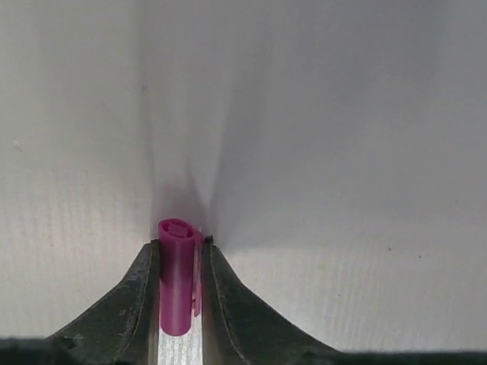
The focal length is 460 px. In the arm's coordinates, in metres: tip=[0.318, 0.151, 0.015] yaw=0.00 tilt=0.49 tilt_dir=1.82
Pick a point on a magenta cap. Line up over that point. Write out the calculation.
Magenta cap: at (178, 235)
Spot straight below the gripper: (182, 252)
Error right in the picture ≈ -0.002 m
Error up in the picture ≈ 0.006 m
Picture right, in the arm's axes = (cos(yaw), sin(yaw)) = (cos(0.00), sin(0.00)) = (1.000, 0.000)
Picture up, in the arm's axes = (-sin(yaw), cos(yaw)) = (0.000, 1.000)
Move = error right * picture right + error up * picture up = -0.002 * (1.000, 0.000) + 0.006 * (0.000, 1.000) = (-0.002, 0.006) m
Goal = tip + move = (0.318, 0.151) + (-0.002, 0.006) = (0.316, 0.157) m
Length of the move = sqrt((-0.002)^2 + 0.006^2) = 0.006 m
Lined up already (within 0.02 m)? 0.006 < 0.02, so yes
